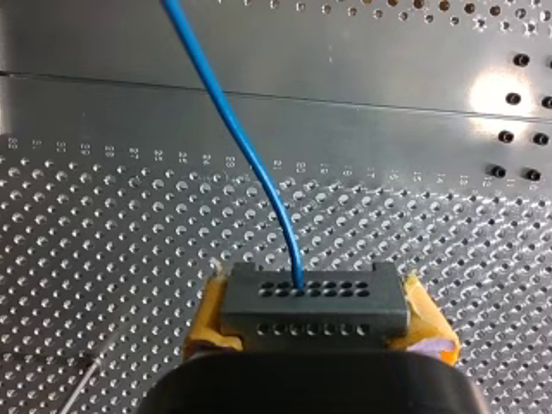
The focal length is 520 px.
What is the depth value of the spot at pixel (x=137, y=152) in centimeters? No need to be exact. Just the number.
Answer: 44
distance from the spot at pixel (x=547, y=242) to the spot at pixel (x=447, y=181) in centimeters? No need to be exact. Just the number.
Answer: 11
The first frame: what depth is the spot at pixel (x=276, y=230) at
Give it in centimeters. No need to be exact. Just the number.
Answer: 46
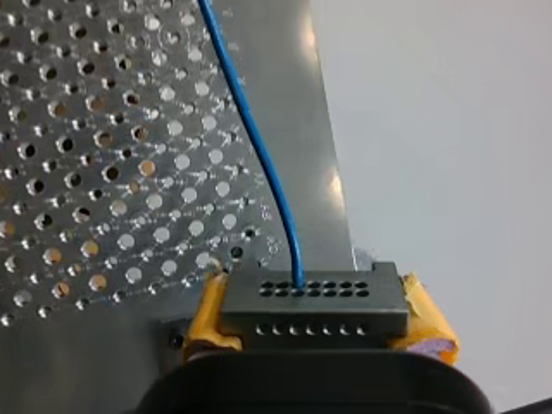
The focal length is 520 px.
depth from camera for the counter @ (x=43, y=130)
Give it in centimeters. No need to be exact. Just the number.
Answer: 30
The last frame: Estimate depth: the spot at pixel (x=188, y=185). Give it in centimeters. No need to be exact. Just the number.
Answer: 31
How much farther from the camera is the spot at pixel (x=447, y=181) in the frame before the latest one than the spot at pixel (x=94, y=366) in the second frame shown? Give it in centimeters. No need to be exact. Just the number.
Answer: 13
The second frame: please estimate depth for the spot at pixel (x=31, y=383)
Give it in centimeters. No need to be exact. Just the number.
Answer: 30
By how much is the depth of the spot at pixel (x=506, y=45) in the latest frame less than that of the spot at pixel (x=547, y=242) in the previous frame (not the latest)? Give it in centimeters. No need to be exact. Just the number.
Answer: 8
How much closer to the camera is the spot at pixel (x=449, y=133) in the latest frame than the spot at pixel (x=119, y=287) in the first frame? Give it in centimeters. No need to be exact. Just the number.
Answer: 11
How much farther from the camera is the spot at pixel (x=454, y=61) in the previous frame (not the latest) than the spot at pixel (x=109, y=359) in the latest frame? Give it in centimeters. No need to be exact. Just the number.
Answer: 10
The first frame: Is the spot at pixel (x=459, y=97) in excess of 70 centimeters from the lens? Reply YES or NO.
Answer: NO
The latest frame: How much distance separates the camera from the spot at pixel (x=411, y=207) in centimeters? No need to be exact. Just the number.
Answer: 36
